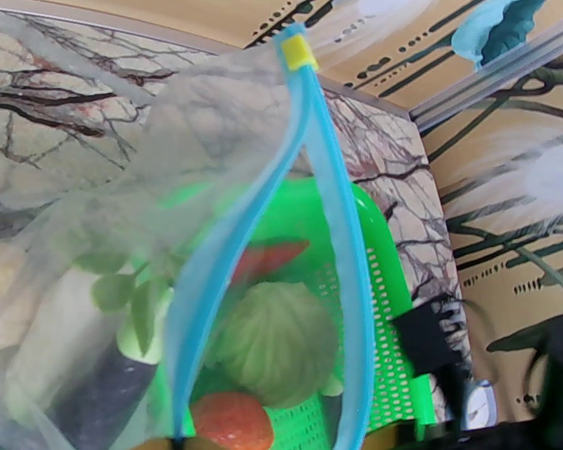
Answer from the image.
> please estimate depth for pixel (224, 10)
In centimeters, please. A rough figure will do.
I'd say 48 centimeters.
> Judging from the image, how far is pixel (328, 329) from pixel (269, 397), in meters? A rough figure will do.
My estimate is 0.07 meters.
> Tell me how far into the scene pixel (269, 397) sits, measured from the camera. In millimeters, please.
It's 327 millimeters away.
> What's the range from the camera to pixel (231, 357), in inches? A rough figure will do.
Around 13 inches.
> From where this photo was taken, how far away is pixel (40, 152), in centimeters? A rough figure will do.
Roughly 33 centimeters.
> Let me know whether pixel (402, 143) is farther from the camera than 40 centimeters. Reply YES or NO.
YES
